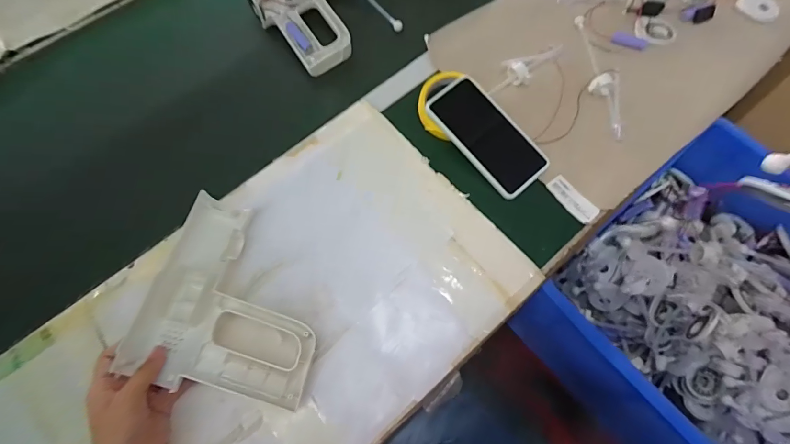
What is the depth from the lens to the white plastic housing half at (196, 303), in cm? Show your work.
Edge pixels: (234, 208), (174, 391)
Actual size parallel to the image plane ~ 21.6 cm
Size in pixels = sqrt((234 - 174)**2 + (391 - 208)**2) = 193 px
Focal length ~ 380 px
Depth = focal length * actual size / size in pixels = 380 * 21.6 / 193 = 42.5 cm
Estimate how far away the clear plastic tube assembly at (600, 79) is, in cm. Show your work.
Edge pixels: (579, 15), (618, 139)
Actual size parallel to the image plane ~ 18.6 cm
Size in pixels = sqrt((618 - 579)**2 + (139 - 15)**2) = 130 px
Depth = focal length * actual size / size in pixels = 380 * 18.6 / 130 = 54.4 cm
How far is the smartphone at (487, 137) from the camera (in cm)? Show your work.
Edge pixels: (442, 89), (530, 184)
Actual size parallel to the image plane ~ 17.1 cm
Size in pixels = sqrt((530 - 442)**2 + (184 - 89)**2) = 129 px
Depth = focal length * actual size / size in pixels = 380 * 17.1 / 129 = 50.4 cm
